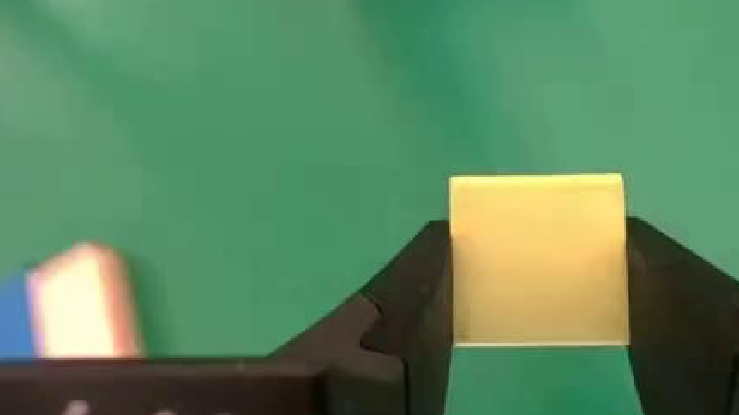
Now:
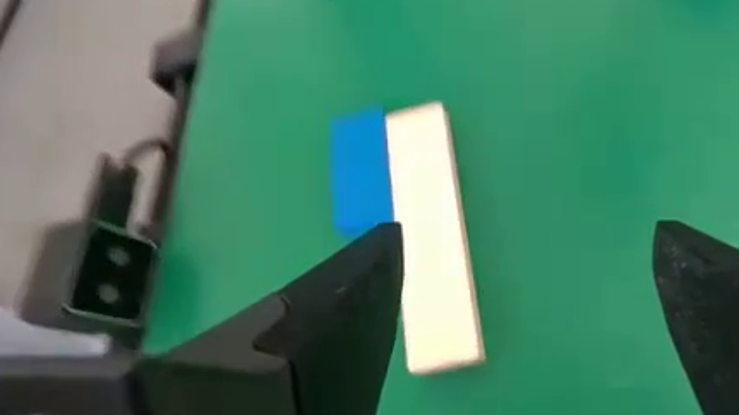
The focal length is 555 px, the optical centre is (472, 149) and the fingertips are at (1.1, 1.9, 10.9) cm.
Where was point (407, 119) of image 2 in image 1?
[63, 275]
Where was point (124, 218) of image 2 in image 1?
out of view
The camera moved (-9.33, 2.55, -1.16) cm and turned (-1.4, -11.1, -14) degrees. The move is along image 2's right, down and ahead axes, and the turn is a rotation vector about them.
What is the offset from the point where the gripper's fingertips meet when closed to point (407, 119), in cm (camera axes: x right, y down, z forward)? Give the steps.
In image 1: (63, 275)
Lens distortion: small
Corrected for the turn = (63, 275) rotated by (1.4, 11.1, 14) degrees = (196, 169)
Disparity in x = 196 - 407 = -211 px
Pixels from centre = 196 - 472 = -276 px
Depth = (focal length * move right - pixels from centre * move ahead) / disparity = (555 * (-9.33) - (-276) * (-1.16)) / (-211) = (-5178.15 - 320.16) / (-211) = -5498.31 / (-211) = 26.1 cm
Right of the camera = (x - centre x) * depth / focal length = (407 - 472) * 26.1 / 555 = -3.1 cm
Down from the camera = (y - centre y) * depth / focal length = (119 - 149) * 26.1 / 555 = -1.4 cm
From the fingertips = (right, down, depth) - fingertips = (-3.1, -1.4, 26.1) - (1.1, 1.9, 10.9) = (-4.2, -3.3, 15.2) cm
Would the fingertips close on that exact spot? no
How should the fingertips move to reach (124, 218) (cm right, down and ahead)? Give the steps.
In image 1: out of view, so can't triangulate
Depth ~ 27.4 cm
Right of the camera ~ -17.4 cm
Down from the camera ~ 3.5 cm
From the fingertips = (right, down, depth) - fingertips = (-17.4, 3.5, 27.4) - (1.1, 1.9, 10.9) = (-18.5, 1.6, 16.5) cm
Would the fingertips close on that exact spot? no
